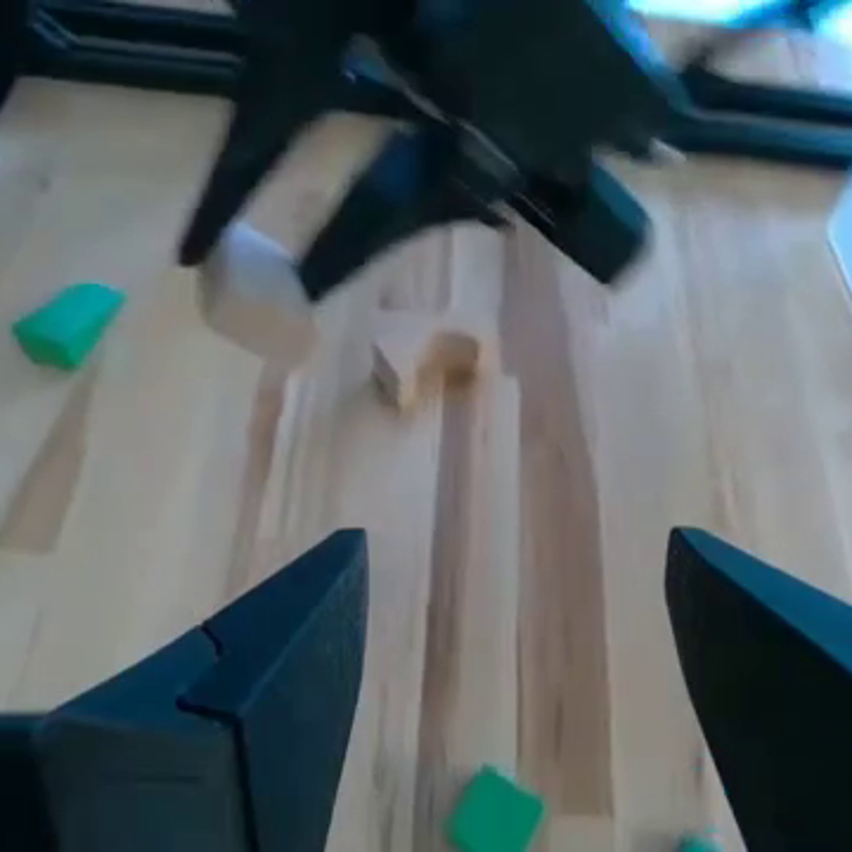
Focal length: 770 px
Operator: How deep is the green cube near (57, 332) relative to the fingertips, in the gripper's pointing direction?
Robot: Around 12.1 in.
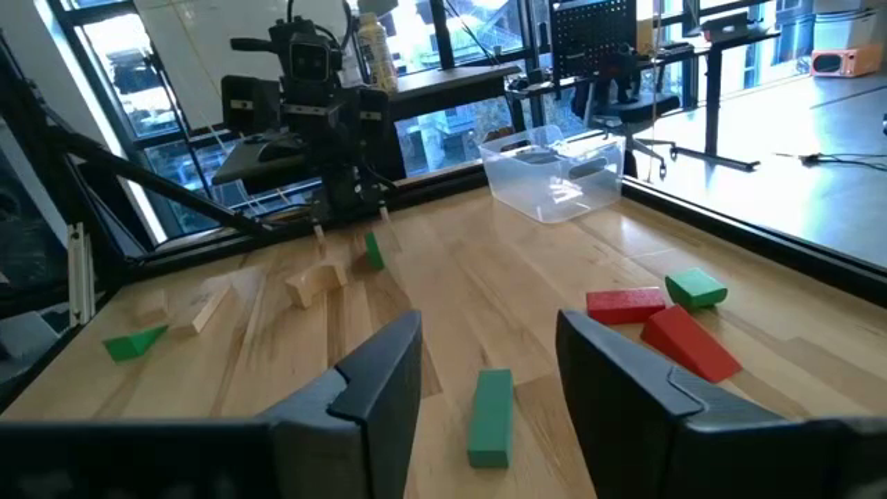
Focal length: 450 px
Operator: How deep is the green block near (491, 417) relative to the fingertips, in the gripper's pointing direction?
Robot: Around 5.6 in.
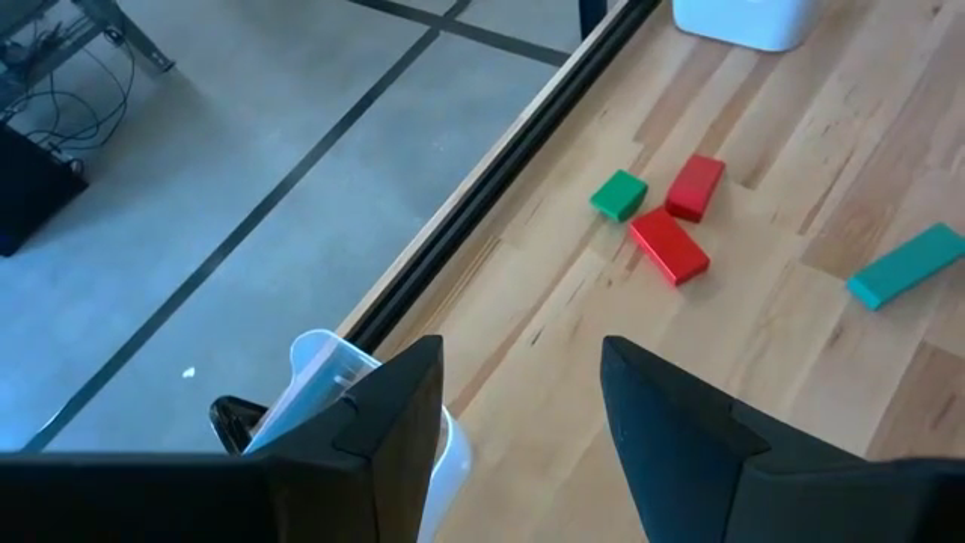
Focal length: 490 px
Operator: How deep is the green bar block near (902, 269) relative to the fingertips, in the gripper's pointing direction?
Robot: Around 8.2 in.
